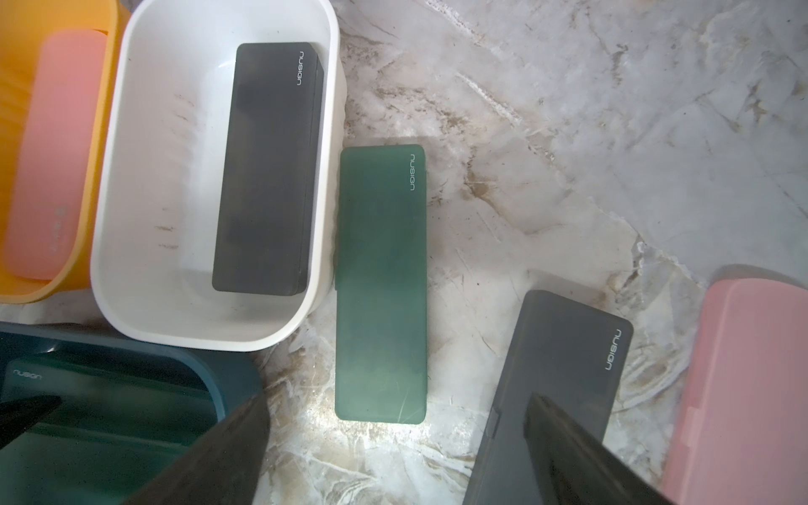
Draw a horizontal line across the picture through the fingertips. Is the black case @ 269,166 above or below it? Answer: Above.
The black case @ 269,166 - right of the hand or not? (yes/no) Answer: No.
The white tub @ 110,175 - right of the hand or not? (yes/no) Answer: No.
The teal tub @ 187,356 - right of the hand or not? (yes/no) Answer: No.
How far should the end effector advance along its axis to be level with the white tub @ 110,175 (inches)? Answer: 5.4in.
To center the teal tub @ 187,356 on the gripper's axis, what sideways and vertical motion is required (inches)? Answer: Left by 5.4in, down by 2.0in.
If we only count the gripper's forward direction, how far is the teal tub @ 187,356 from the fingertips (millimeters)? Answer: 70mm.
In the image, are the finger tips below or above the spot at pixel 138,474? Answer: Above.
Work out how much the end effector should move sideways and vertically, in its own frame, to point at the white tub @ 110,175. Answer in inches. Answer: Left by 8.1in, up by 1.7in.
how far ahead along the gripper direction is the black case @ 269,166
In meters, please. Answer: 0.169m.
